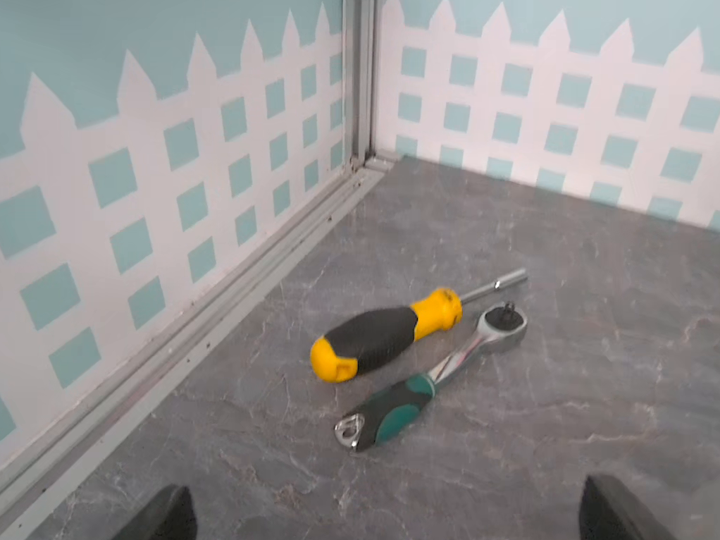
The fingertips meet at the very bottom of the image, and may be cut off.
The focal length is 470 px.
What is the lateral distance, with direction, from the gripper tips to the yellow-handled screwdriver at (373,338)?
Answer:
0.5cm to the left
Given the gripper's current pointing direction, how far ahead of the fingertips is the yellow-handled screwdriver at (373,338)?
Answer:
about 16.9cm
